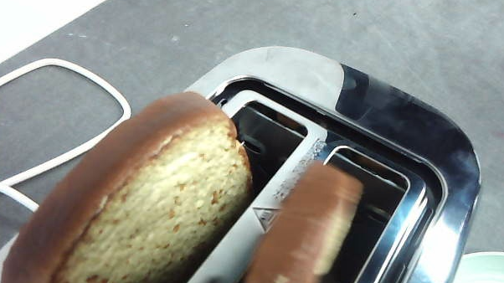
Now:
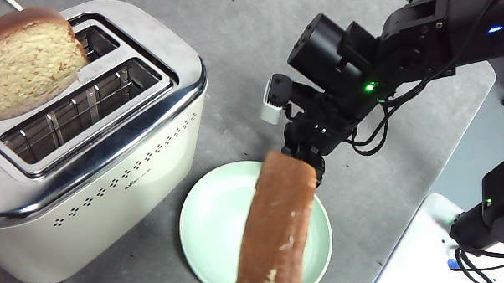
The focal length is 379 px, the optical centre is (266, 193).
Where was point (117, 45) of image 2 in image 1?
[302, 132]
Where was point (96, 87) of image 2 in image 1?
hidden
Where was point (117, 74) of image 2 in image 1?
hidden
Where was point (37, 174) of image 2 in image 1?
out of view
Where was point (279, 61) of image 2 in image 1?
[442, 81]
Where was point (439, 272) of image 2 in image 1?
out of view
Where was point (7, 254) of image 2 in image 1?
out of view
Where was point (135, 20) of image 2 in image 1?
[315, 76]
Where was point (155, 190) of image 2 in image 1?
out of view
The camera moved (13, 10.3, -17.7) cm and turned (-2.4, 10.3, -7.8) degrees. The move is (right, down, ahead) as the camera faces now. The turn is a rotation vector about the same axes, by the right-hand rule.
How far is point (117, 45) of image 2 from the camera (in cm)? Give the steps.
Same point in image 1: (302, 132)
Lens distortion: small
With the camera's turn undone = (302, 132) rotated by (2.4, -10.3, 7.8) degrees = (243, 117)
Disparity in x = 243 − 117 = 126 px
Pixels from centre = 243 − 266 = -23 px
Depth = (focal length × move right − pixels from centre × move ahead) ÷ disparity = (379 × 13 − (-23) × (-17.7)) ÷ 126 = (4927 − 407.1) ÷ 126 = 4519.9 ÷ 126 = 35.9 cm
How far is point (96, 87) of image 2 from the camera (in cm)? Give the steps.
Same point in image 1: hidden, so can't triangulate
Estimated depth ≈ 35.0 cm
